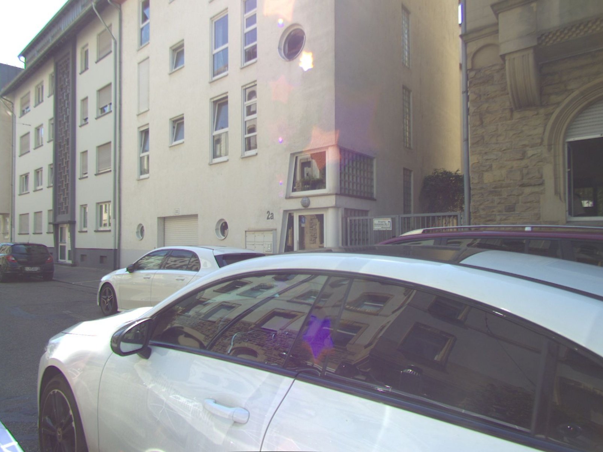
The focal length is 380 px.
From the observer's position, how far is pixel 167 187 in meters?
14.3

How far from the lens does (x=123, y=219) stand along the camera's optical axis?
1646cm

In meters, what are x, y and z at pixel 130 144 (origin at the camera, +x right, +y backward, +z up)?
(-7.59, -16.22, 3.54)

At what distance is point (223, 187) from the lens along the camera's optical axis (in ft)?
40.0

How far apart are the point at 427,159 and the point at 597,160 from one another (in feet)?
16.6

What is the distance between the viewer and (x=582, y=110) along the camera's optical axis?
268 inches

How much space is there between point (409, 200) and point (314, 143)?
4.95 meters

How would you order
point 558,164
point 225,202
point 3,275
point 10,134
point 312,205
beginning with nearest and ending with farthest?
point 558,164, point 312,205, point 225,202, point 3,275, point 10,134

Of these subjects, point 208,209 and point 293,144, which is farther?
point 208,209

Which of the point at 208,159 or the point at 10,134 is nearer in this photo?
the point at 208,159

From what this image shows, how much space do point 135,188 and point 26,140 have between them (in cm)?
1667

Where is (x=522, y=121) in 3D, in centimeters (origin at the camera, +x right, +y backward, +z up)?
(403, -715, 186)

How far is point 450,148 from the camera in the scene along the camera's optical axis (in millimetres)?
16743

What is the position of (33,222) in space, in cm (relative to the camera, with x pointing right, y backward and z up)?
(-1811, -2428, 22)

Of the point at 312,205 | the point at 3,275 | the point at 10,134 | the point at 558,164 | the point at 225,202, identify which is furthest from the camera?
the point at 10,134

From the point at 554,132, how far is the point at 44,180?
86.8 ft

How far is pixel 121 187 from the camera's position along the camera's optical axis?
16.7 m

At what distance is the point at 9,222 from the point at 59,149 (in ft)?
37.8

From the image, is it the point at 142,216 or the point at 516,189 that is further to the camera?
the point at 142,216

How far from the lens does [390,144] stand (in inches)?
473

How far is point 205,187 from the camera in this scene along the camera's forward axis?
1277cm

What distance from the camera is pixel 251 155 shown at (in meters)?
11.4

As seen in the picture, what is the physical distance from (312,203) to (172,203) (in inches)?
262
